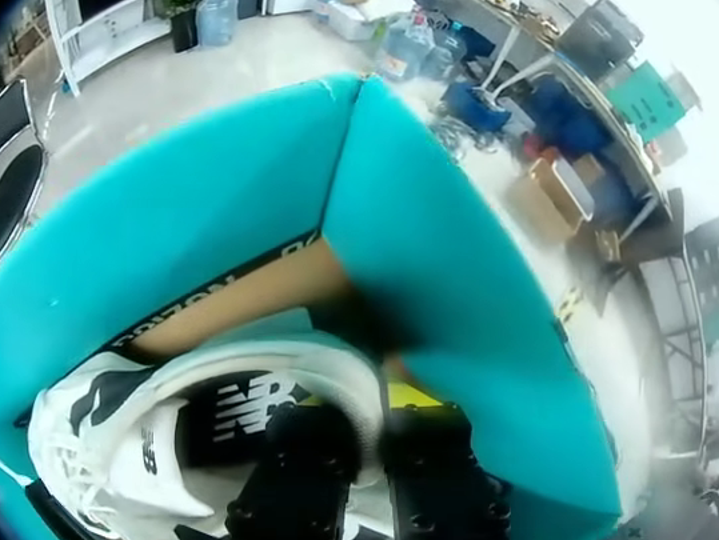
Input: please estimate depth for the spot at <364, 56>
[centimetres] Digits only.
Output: 153.6
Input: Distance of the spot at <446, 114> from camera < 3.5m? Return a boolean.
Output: true
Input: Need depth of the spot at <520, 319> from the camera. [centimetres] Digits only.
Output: 9.3
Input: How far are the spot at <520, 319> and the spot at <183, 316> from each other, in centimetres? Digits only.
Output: 21.1
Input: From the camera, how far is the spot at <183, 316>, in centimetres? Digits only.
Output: 17.8
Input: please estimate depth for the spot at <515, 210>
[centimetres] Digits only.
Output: 139.4
